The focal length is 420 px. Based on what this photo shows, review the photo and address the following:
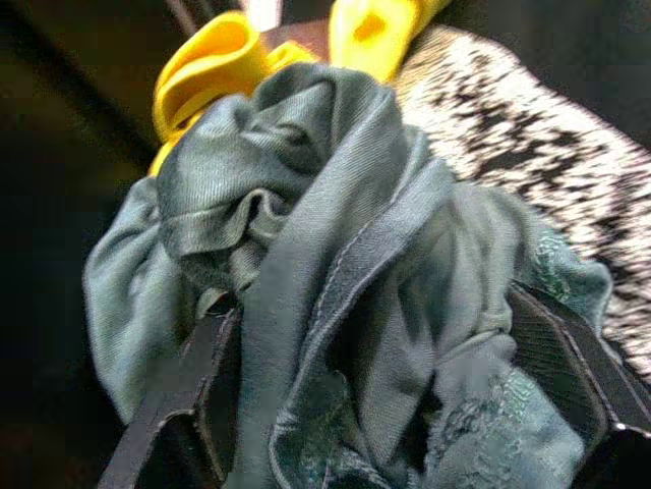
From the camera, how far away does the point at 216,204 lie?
9.0cm

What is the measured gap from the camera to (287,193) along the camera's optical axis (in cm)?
10.0

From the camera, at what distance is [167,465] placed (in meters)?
0.066

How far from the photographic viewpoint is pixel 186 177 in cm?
9.2

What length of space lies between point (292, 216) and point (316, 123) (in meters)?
0.027

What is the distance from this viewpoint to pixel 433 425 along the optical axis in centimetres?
8.6

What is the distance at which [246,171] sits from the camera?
9.5 cm

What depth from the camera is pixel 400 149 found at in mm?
95

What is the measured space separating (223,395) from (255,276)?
0.025 m

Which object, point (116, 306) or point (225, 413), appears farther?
point (116, 306)

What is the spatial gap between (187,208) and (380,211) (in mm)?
41

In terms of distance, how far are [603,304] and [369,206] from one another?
64 millimetres

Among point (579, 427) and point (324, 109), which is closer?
point (579, 427)

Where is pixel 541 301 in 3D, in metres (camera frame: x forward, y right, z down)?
(0.093, 0.047, 0.012)

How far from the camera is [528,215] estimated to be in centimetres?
11.0

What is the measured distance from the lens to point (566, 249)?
105 mm

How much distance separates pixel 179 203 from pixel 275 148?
0.086 feet

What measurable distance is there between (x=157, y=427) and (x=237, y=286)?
33 millimetres

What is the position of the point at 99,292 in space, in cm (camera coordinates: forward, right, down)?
(10.5, -5.9, 1.2)

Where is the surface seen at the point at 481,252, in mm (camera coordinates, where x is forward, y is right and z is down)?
(108, 39, 2)
